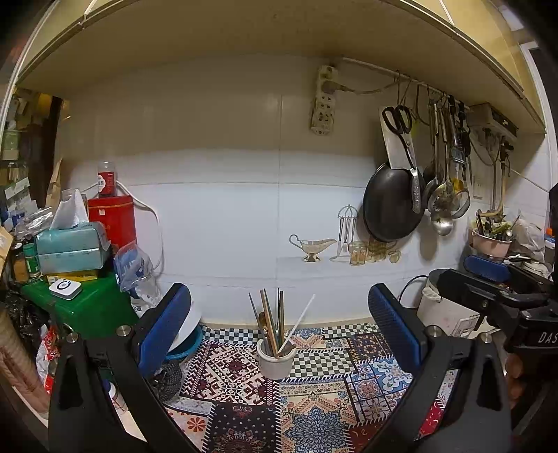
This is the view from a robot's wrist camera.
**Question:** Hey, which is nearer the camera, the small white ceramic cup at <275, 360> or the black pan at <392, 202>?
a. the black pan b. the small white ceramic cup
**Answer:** b

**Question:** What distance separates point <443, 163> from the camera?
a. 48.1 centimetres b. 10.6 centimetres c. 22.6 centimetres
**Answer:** a

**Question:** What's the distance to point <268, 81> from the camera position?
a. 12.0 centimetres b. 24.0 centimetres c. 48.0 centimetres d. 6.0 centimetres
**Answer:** c

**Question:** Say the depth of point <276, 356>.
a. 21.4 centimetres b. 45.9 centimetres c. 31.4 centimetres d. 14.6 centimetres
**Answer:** b

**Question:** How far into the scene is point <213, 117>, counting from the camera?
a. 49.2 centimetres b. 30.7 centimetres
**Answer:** a

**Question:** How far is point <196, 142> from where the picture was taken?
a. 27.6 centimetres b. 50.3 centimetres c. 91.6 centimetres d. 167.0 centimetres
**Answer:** b

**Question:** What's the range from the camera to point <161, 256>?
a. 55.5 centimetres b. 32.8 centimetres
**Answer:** a

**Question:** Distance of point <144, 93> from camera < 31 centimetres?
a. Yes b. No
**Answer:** b

